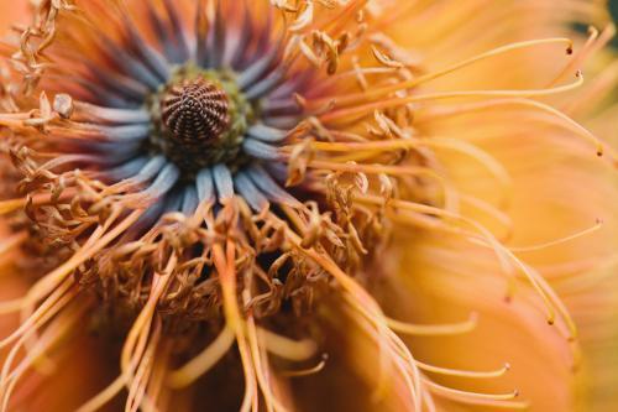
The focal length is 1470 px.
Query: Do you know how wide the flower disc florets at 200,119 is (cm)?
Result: 1.2 centimetres
